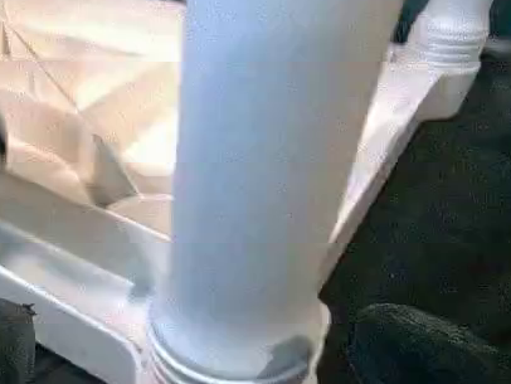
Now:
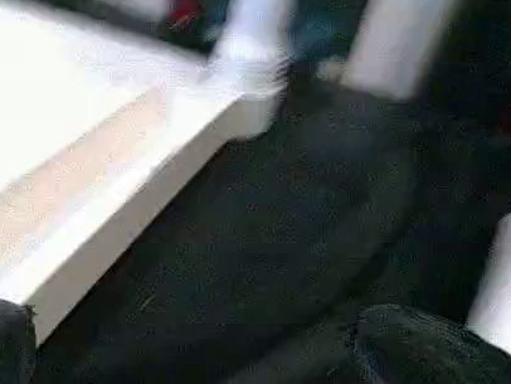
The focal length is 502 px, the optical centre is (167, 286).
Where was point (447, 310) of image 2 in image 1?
out of view
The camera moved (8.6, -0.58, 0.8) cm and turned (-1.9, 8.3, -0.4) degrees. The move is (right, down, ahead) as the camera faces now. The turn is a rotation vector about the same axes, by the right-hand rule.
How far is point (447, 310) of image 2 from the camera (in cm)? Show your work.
Same point in image 1: out of view, so can't triangulate
Estimated depth ≈ 29.7 cm
